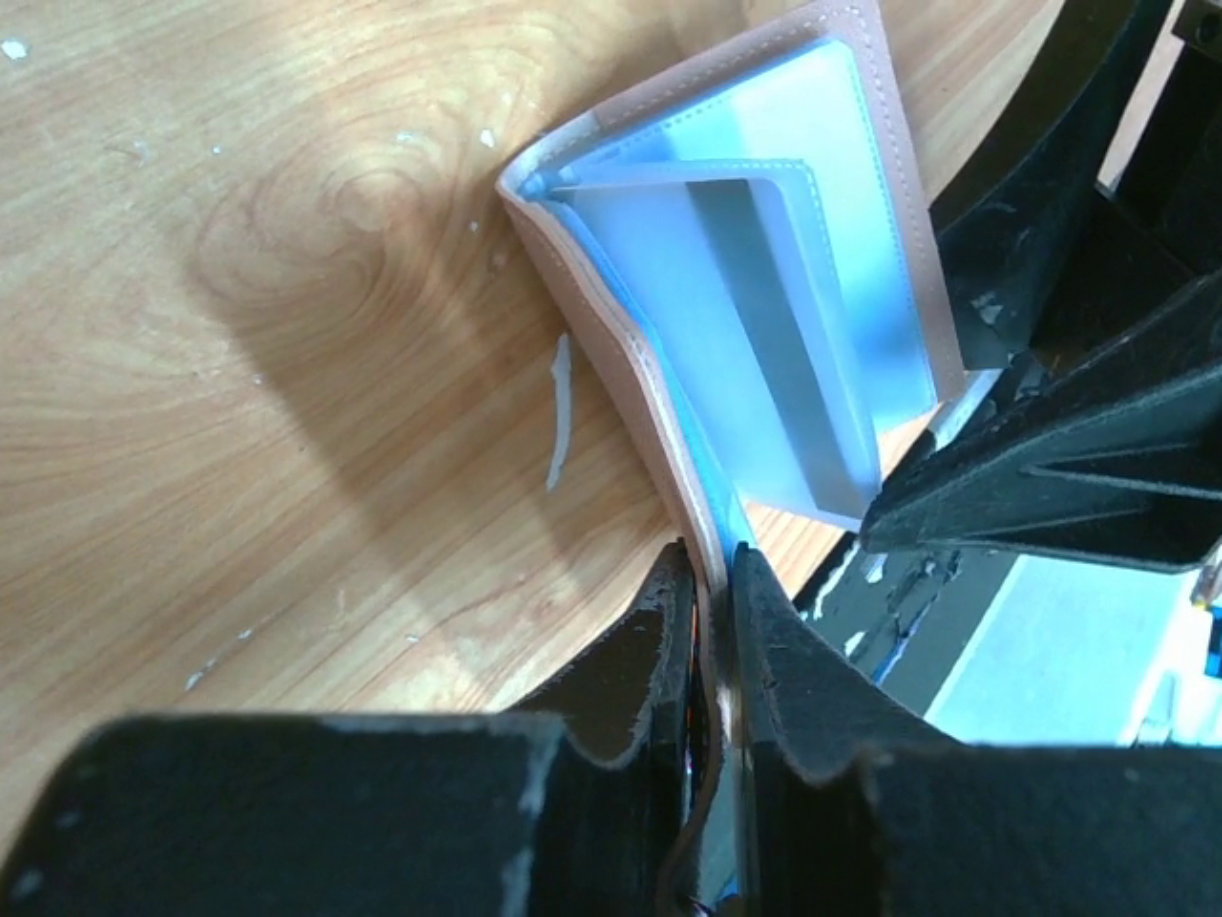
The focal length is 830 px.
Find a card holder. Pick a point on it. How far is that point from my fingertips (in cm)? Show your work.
Where the fingertips would meet: pixel (715, 564), depth: about 14.9 cm
Card holder: pixel (716, 205), depth: about 13.5 cm
Ahead = object depth - fingertip depth = 13.5 - 14.9 = -1.4 cm
Right of the fingertips: about 0.0 cm
Down from the fingertips: about -6.0 cm
Total distance = sqrt(ahead^2 + right^2 + down^2) = sqrt((-1.4)^2 + 0.0^2 + (-6.0)^2) = 6.2 cm
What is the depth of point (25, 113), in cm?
10.3
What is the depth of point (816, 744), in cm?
6.9
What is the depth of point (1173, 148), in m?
0.19
